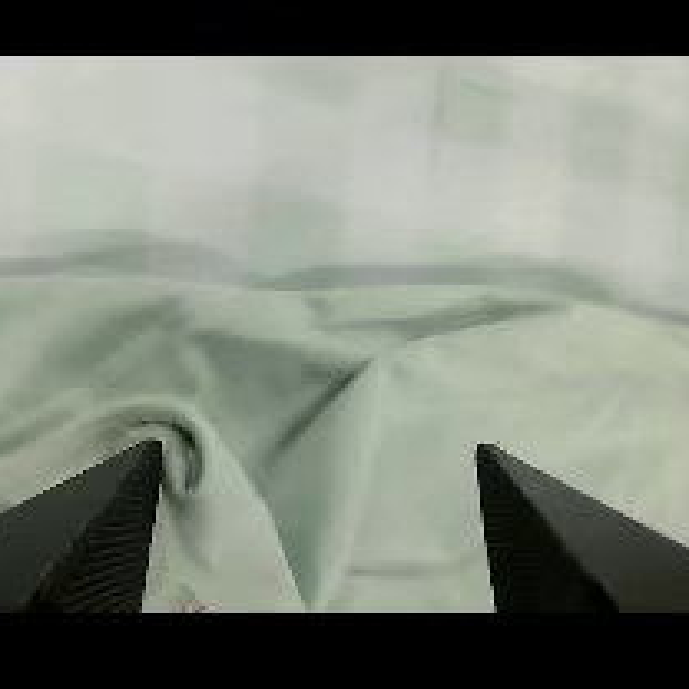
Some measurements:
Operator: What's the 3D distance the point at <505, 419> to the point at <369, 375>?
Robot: 0.078 m
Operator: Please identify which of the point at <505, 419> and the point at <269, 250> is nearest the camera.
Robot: The point at <269, 250>
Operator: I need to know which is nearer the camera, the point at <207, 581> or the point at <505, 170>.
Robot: The point at <207, 581>
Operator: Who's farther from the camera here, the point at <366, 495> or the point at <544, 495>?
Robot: The point at <366, 495>
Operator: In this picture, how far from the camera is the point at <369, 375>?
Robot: 0.338 m
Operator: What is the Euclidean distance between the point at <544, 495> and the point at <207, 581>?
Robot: 0.236 m
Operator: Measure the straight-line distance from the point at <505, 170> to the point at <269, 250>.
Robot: 0.122 m
